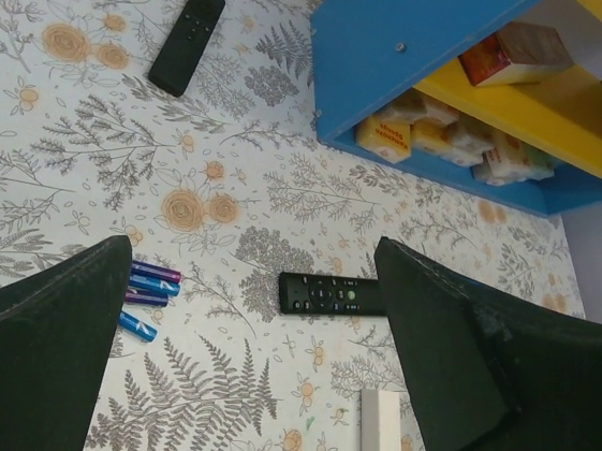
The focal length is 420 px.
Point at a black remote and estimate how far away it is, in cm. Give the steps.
Pixel: (174, 67)
Edges: (171, 31), (204, 48)
Size in pixels = sqrt((204 - 171)^2 + (48 - 31)^2) = 37 px
Real size: about 3.7 cm
Depth = focal length * real size / size in pixels = 420 * 3.7 / 37 = 42.0 cm
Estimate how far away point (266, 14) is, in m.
0.528
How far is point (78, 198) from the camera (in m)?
0.333
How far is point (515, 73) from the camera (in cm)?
45.1
